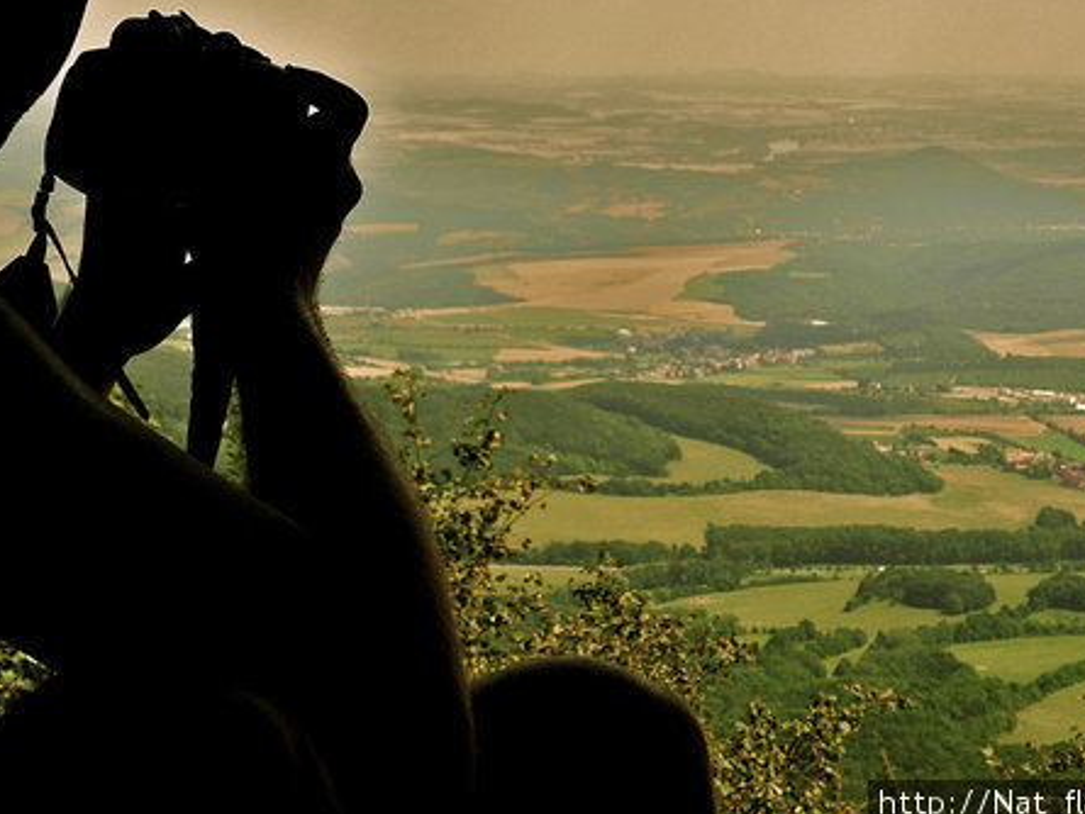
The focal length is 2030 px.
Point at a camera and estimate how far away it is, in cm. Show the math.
Pixel: (191, 118)
Edge pixels: (54, 115), (364, 118)
Size in pixels = sqrt((364 - 54)^2 + (118 - 115)^2) = 310 px
Physical size ≈ 13.0 cm
Distance = focal length * physical size / size in pixels = 2030 * 13.0 / 310 = 85.1 cm
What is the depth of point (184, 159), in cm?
84.8
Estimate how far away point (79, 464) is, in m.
0.76
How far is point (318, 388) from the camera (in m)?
0.82
